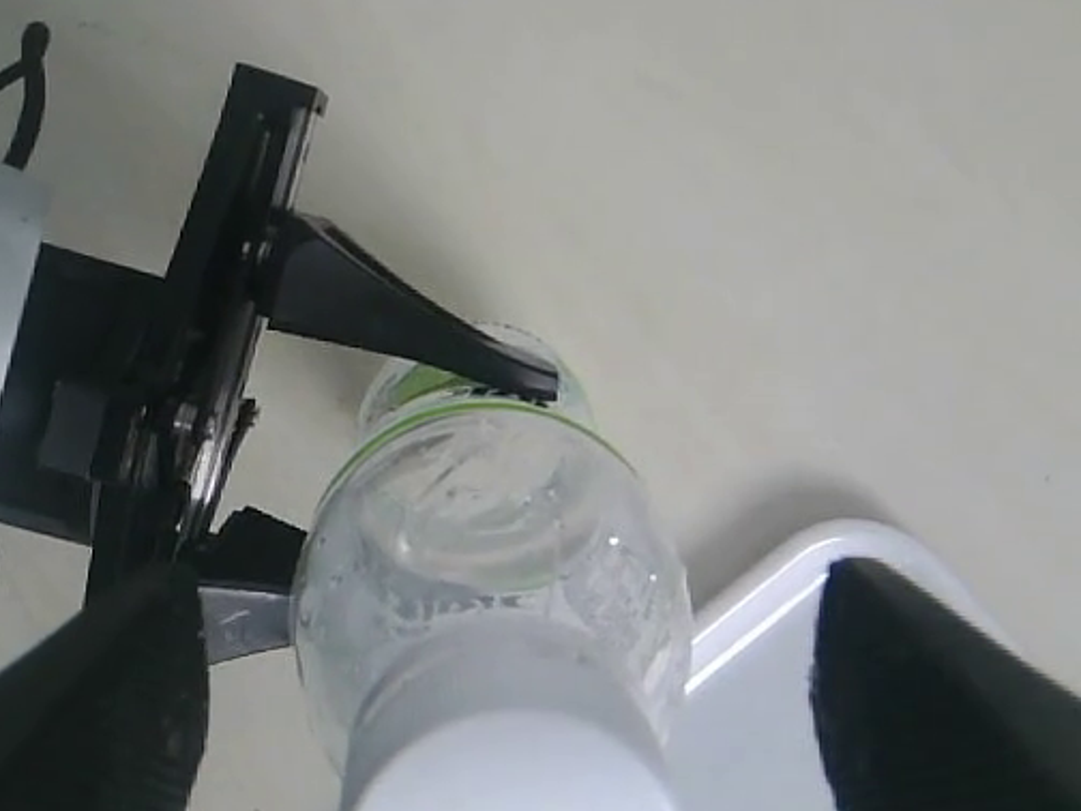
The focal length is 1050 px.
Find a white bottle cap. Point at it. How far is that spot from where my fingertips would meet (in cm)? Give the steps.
Where the fingertips would meet: at (516, 643), depth ≈ 12.0 cm
White bottle cap: at (502, 777), depth ≈ 12.1 cm
Ahead = object depth - fingertip depth = 12.1 - 12.0 = 0.1 cm
Right of the fingertips ≈ -0.2 cm
Down from the fingertips ≈ 1.5 cm
Straight-line distance = √(ahead² + right² + down²) = √(0.1² + (-0.2)² + 1.5²) = 1.5 cm
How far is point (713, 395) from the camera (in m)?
0.358
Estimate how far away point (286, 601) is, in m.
0.250
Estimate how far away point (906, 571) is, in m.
0.334
